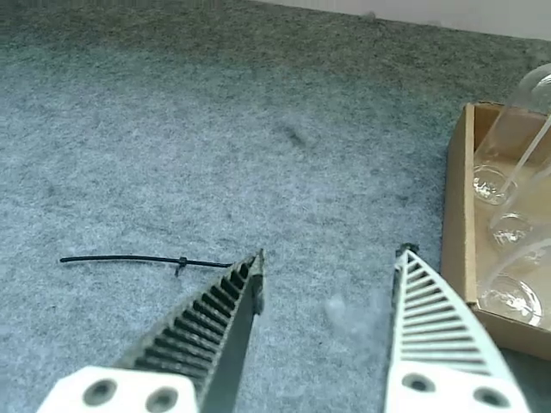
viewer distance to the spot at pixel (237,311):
105 millimetres
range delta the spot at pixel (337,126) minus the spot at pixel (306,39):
-66 millimetres
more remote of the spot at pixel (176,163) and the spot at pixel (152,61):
the spot at pixel (152,61)
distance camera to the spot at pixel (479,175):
280 millimetres
